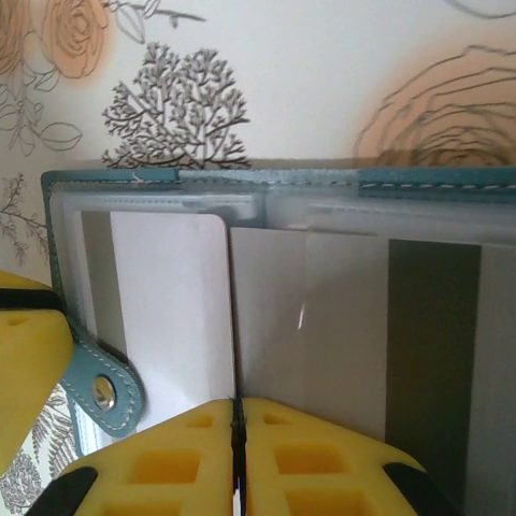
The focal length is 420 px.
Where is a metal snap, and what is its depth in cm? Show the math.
Pixel: (105, 390)
Edge pixels: (98, 375), (109, 409)
Size in the image = √((109 - 98)² + (409 - 375)²) = 36 px
Actual size ≈ 1.0 cm
Distance from the camera = focal length · actual size / size in the image = 420 · 1.0 / 36 = 11.7 cm
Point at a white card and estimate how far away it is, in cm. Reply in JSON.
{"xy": [171, 312], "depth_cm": 9.9}
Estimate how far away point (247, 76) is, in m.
0.086
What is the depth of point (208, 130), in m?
0.095
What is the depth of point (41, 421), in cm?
17.5
